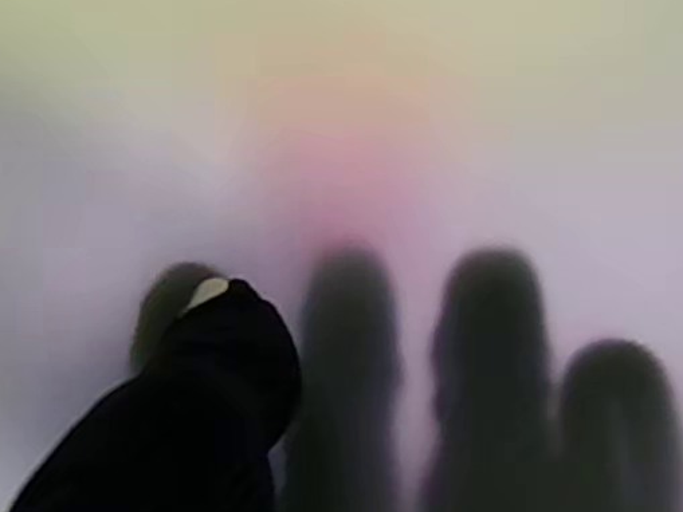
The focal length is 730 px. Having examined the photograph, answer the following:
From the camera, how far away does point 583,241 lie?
0.133m

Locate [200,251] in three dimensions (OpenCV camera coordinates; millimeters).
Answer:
(-26, -1, 134)

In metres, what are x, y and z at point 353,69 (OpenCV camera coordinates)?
(0.002, -0.032, 0.130)

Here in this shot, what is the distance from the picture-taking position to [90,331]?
0.142 meters

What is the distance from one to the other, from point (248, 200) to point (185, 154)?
0.045 feet

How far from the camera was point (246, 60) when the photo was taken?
131 mm

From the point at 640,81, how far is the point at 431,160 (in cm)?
3.9

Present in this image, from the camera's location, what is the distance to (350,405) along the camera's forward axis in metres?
0.126

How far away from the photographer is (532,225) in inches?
5.23

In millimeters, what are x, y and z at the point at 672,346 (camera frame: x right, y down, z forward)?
(60, 17, 133)

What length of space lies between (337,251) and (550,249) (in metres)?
0.038

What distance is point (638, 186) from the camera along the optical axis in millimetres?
134

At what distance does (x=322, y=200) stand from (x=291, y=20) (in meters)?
0.031

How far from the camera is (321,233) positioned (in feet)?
0.434

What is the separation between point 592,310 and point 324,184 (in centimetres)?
5.3

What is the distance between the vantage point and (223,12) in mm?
135

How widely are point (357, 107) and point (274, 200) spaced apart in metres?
0.022

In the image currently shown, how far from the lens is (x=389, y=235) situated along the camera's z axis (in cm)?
13.2
